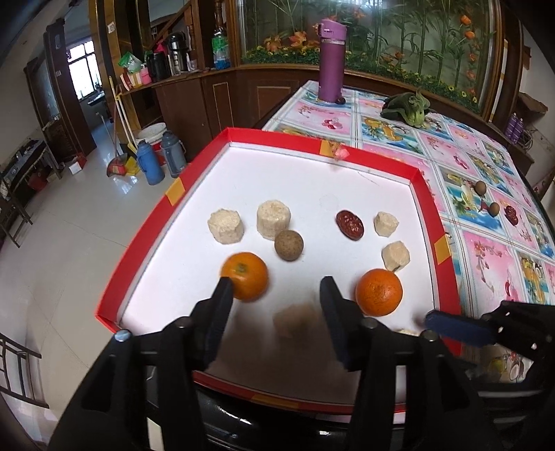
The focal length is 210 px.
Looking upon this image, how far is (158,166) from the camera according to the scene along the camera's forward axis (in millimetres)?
1359

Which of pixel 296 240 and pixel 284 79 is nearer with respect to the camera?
pixel 296 240

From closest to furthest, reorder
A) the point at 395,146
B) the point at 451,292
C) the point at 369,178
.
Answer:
the point at 451,292
the point at 369,178
the point at 395,146

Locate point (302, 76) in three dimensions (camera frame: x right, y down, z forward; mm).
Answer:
(162, -891, 1016)

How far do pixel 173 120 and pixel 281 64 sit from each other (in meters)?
0.85

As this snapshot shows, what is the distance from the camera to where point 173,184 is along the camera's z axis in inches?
6.91

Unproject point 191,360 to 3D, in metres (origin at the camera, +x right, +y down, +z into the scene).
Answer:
(-0.030, 0.047, 0.061)

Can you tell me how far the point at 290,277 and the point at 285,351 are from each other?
0.176 ft

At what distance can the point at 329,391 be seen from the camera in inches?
3.96

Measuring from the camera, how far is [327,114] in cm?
37.9

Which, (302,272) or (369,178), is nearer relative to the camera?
(302,272)

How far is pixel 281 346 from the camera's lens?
12.1 cm

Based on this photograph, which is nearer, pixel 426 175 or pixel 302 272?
pixel 302 272

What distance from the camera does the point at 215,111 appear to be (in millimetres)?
1224

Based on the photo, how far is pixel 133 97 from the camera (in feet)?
4.02

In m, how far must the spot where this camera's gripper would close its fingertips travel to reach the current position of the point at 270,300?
0.02

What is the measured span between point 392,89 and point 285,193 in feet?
4.05

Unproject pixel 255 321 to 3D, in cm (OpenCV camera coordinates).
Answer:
(-1.3, 6.1, 13.1)

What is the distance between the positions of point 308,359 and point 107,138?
3.75 meters

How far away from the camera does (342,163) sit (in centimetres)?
24.3

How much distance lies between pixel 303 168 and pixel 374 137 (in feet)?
0.60

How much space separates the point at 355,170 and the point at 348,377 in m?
0.22

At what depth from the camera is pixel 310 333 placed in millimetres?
126

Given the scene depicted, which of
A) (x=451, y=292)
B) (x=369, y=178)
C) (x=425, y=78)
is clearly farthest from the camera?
(x=425, y=78)

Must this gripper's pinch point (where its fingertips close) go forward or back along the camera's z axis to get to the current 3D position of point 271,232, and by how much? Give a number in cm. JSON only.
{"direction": "forward", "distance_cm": 3.0}

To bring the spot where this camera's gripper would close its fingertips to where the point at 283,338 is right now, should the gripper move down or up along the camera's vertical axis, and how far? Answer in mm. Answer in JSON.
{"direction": "down", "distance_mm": 36}

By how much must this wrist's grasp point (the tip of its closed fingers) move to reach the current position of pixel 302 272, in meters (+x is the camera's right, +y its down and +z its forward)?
(0.021, -0.002, 0.024)
